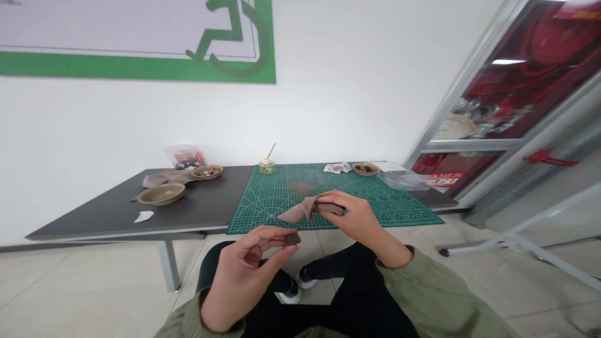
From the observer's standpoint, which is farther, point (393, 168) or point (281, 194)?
point (393, 168)

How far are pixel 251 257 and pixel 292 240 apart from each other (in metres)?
0.077

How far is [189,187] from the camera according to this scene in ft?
1.742

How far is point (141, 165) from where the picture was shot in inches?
31.57

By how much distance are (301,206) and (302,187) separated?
26.7 cm

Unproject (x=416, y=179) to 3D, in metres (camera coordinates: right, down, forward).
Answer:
(0.474, 0.053, 0.583)

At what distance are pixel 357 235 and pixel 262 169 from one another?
19.16 inches

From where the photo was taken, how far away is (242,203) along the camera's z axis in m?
0.465

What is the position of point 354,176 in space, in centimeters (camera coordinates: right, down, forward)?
(24.3, 4.1, 62.8)

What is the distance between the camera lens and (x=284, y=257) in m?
0.195

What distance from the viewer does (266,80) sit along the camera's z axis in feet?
1.648

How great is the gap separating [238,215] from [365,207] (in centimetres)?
34.2

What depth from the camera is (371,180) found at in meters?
0.602

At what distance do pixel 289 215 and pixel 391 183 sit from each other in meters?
0.474

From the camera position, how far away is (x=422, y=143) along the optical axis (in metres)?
0.742

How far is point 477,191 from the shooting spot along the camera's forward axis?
3.746ft

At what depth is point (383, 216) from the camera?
428 mm

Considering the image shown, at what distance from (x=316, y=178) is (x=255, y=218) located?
0.314 meters

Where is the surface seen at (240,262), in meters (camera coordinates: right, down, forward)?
(-0.072, 0.157, 0.185)

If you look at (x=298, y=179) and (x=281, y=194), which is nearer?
(x=281, y=194)
